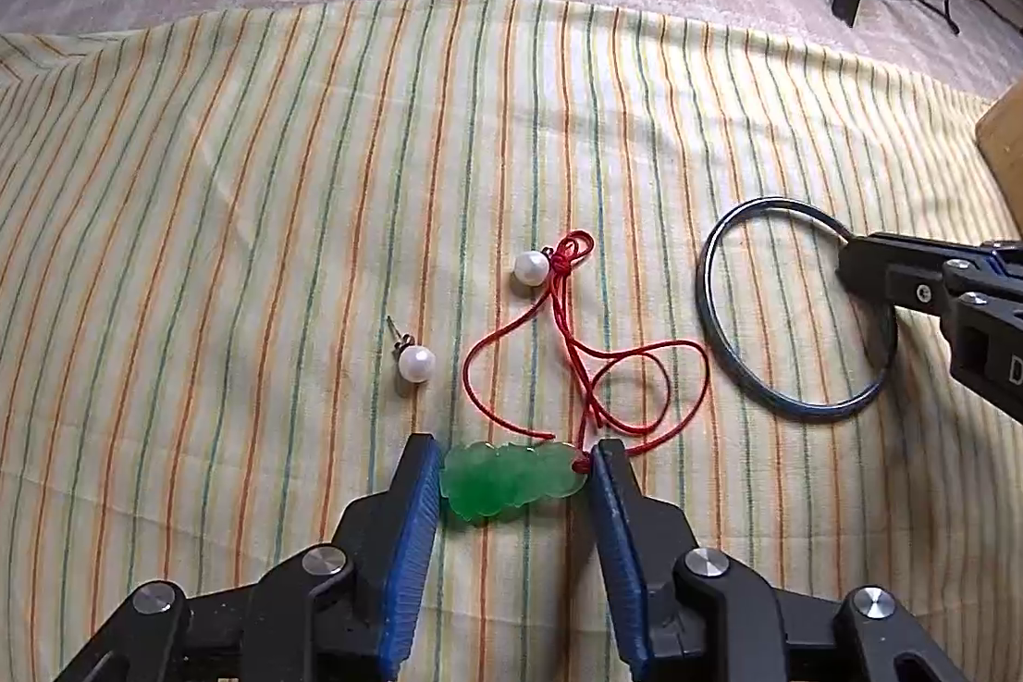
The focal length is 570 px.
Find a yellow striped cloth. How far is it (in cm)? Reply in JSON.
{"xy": [84, 291], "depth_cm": 12.3}
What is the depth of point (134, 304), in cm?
12.5
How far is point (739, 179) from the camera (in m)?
0.169
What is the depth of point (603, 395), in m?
0.135
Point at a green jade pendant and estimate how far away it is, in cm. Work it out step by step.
Pixel: (486, 478)
Edge pixels: (506, 445), (518, 508)
Span in pixels = sqrt((518 - 506)^2 + (508 - 445)^2) = 64 px
Actual span ≈ 1.4 cm
Distance from the camera = focal length * actual span / span in pixels = 570 * 1.4 / 64 = 12.5 cm
